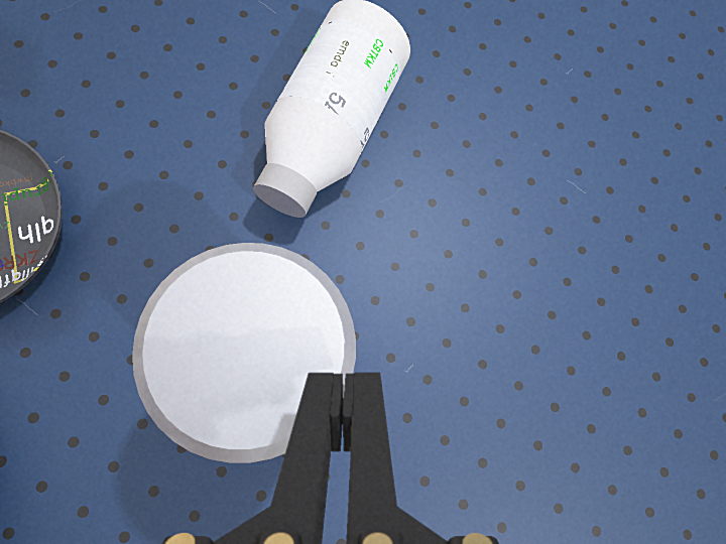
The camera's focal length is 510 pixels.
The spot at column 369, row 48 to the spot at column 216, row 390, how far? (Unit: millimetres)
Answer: 195 millimeters
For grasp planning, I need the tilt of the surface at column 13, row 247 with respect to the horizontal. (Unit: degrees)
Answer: 0°
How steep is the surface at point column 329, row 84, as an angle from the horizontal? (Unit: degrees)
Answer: 2°
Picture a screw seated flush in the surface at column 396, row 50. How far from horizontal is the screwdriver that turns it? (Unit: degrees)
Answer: 38°
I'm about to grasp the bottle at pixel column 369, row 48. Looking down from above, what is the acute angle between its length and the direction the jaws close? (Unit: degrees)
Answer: 65°
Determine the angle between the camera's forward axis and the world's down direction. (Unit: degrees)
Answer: 16°
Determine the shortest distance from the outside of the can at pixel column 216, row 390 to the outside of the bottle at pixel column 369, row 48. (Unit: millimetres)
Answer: 46 millimeters
